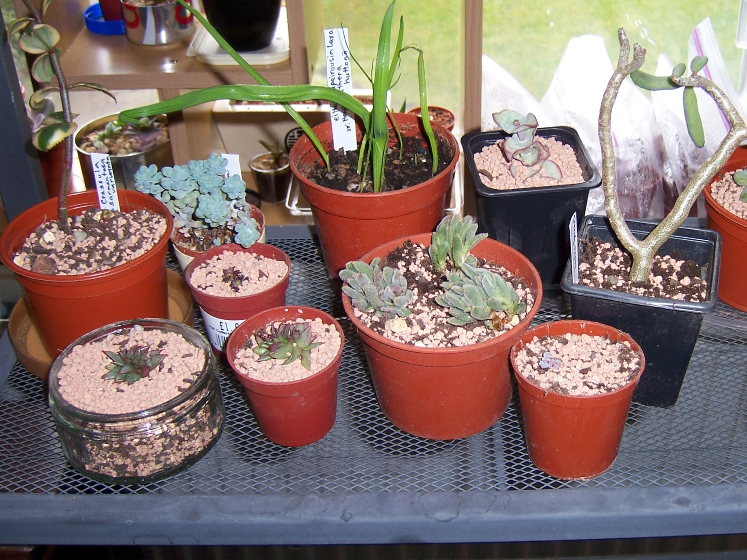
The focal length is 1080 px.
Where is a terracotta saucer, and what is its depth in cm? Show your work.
Position in the image: (36, 346)
Edge pixels: (14, 345), (191, 296)
Size in pixels = sqrt((191 - 14)^2 + (345 - 296)^2) = 184 px
True size ≈ 12.9 cm
Distance = focal length * true size / size in pixels = 1080 * 12.9 / 184 = 75.7 cm
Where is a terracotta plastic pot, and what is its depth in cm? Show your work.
Position in the image: (446, 371)
Edge pixels: (407, 431), (513, 249)
Size in pixels = sqrt((513 - 407)^2 + (431 - 249)^2) = 211 px
True size ≈ 13.1 cm
Distance = focal length * true size / size in pixels = 1080 * 13.1 / 211 = 67.1 cm
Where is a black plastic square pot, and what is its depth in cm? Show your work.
Position in the image: (653, 314)
Edge pixels: (640, 221), (666, 406)
Size in pixels = sqrt((666 - 640)^2 + (406 - 221)^2) = 187 px
True size ≈ 11.9 cm
Distance = focal length * true size / size in pixels = 1080 * 11.9 / 187 = 68.7 cm
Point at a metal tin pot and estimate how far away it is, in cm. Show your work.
Position in the image: (120, 160)
Edge pixels: (77, 150), (172, 164)
Size in pixels = sqrt((172 - 77)^2 + (164 - 150)^2) = 96 px
True size ≈ 10.0 cm
Distance = focal length * true size / size in pixels = 1080 * 10.0 / 96 = 112.5 cm
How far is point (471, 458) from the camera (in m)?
0.683
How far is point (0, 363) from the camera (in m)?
0.744
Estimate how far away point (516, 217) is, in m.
0.763
